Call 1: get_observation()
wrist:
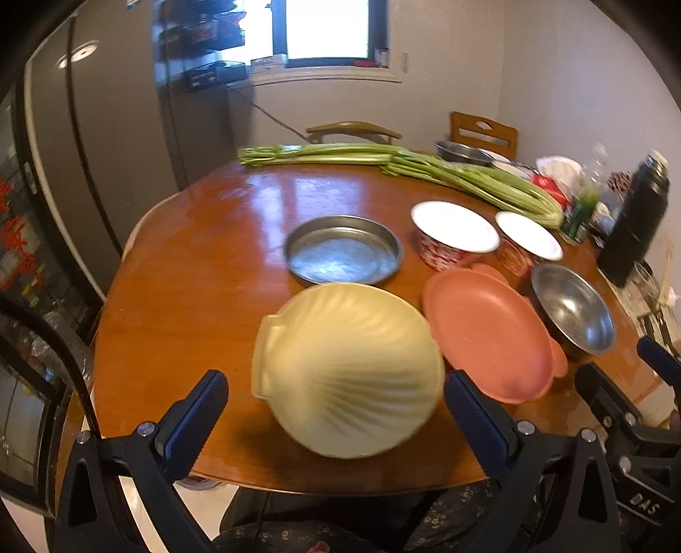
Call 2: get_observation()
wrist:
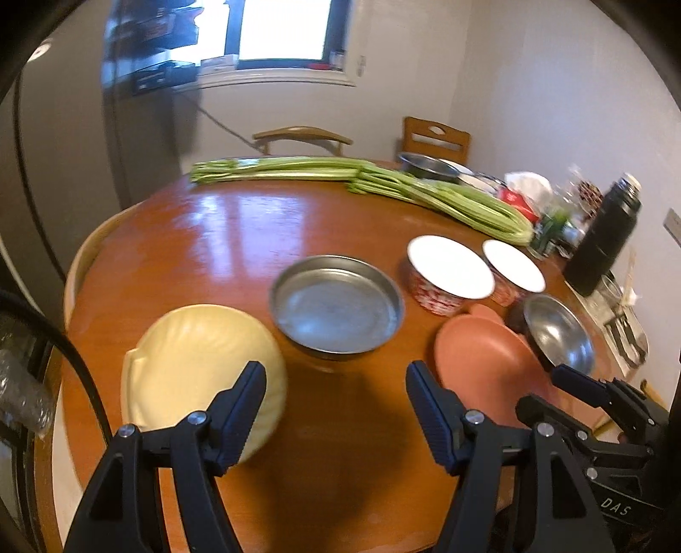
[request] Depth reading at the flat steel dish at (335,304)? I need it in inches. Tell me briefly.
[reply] I'd say 11.2 in.
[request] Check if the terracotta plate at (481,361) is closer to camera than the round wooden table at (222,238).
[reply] yes
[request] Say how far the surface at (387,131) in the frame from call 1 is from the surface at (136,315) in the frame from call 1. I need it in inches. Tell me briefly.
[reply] About 52.4 in, straight-line.
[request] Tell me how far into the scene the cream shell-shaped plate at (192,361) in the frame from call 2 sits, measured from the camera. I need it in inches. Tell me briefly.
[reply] It's about 8.0 in away.
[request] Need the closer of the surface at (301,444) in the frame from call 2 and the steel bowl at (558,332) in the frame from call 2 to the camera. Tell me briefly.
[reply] It's the surface at (301,444) in the frame from call 2.
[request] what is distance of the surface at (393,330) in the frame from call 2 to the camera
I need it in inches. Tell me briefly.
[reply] The depth is 9.5 in.
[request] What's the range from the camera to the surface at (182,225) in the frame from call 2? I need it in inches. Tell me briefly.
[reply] I'd estimate 14.2 in.
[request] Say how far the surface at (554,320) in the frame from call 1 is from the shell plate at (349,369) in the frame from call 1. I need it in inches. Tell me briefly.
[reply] About 8.2 in apart.
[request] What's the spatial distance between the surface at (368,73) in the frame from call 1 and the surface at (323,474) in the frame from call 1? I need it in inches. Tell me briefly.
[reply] Approximately 60.2 in.
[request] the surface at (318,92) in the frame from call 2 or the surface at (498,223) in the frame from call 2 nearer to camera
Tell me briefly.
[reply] The surface at (498,223) in the frame from call 2 is closer to the camera.
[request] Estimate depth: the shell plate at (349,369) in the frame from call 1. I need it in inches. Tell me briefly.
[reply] 7.9 in or so.
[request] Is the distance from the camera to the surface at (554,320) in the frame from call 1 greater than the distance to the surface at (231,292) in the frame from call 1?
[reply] no
